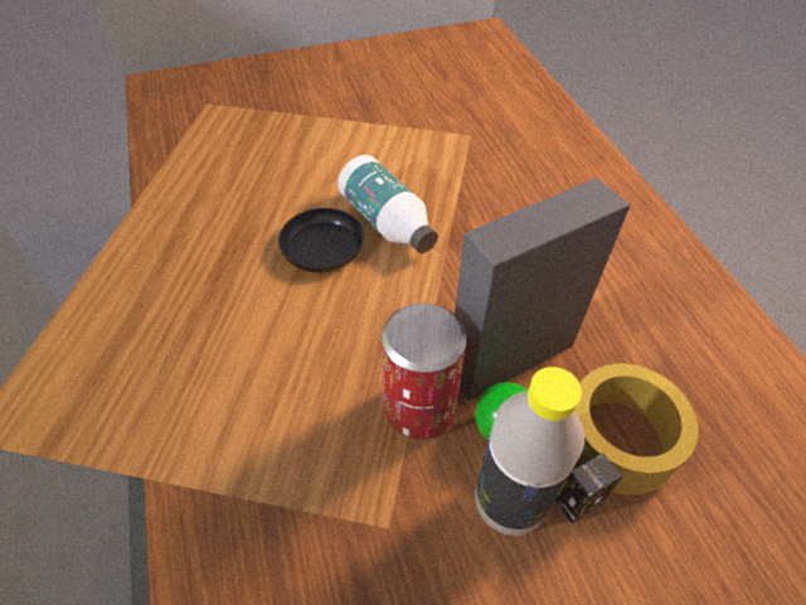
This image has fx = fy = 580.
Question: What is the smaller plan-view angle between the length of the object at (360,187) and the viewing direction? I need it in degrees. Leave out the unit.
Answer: 36

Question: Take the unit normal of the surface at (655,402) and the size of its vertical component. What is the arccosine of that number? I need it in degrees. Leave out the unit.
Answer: 90

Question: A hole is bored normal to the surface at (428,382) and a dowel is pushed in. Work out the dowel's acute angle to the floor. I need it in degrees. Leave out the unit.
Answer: 0

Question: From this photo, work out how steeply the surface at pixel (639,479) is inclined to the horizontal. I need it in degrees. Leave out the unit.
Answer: 90

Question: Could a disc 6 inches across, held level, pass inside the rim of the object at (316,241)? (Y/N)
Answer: N

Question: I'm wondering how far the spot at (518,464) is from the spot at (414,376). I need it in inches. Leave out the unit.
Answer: 4

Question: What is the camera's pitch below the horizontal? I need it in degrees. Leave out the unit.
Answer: 51

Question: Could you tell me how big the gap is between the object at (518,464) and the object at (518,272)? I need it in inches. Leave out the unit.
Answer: 3

